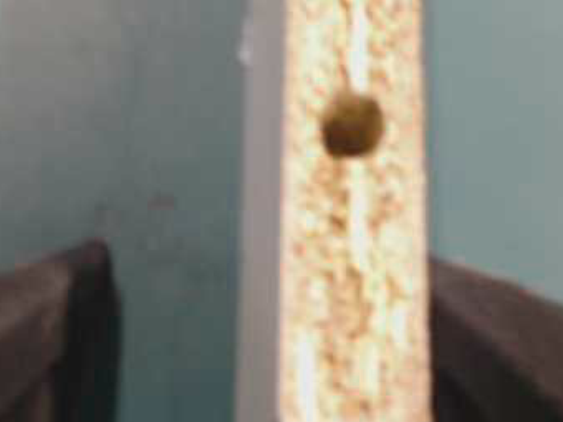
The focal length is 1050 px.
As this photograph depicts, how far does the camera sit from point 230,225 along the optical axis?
162 mm

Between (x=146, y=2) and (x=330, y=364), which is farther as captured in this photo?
(x=146, y=2)

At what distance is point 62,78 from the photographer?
0.554ft

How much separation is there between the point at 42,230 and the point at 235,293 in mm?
31

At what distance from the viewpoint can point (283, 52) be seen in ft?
0.349

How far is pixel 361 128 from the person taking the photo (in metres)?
0.108

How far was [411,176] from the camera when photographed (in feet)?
0.334

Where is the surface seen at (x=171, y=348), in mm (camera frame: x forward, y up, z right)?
(156, -21, -16)

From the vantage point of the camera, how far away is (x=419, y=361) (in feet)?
0.356

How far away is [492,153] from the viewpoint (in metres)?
0.178

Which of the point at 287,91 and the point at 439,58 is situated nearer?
the point at 287,91

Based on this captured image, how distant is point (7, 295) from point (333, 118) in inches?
1.62

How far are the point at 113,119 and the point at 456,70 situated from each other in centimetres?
5.9

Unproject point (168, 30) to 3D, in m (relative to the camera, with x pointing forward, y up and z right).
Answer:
(0.174, 0.030, -0.019)

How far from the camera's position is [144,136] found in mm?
168

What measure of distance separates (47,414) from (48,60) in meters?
0.061

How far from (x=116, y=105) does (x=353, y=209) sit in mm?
79

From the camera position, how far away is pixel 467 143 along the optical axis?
0.177 meters

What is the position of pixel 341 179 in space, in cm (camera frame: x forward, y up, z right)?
(10.0, 0.3, 0.6)

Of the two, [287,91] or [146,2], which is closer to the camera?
[287,91]
